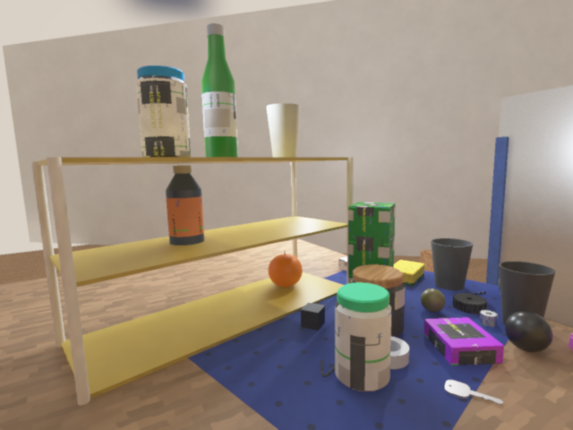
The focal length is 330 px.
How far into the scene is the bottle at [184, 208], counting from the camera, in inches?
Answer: About 21.4 inches.
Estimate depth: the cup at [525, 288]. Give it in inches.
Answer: About 20.4 inches.
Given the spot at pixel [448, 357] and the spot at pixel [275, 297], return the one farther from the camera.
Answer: The spot at pixel [275, 297].
